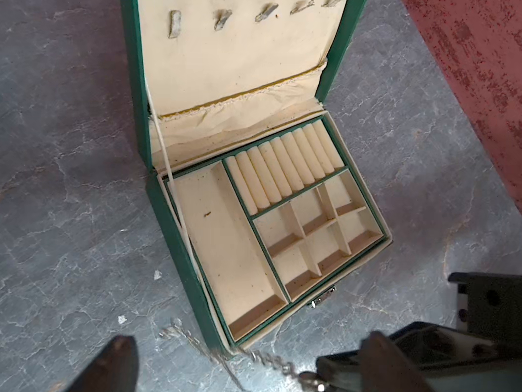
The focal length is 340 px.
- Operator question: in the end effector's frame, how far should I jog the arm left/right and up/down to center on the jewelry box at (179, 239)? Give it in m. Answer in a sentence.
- It's 0.06 m left and 0.11 m down.
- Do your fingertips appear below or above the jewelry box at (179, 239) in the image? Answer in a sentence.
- In the image, the fingertips are below the jewelry box at (179, 239).
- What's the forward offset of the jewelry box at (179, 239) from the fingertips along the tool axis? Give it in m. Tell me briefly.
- 0.18 m from the fingertips.
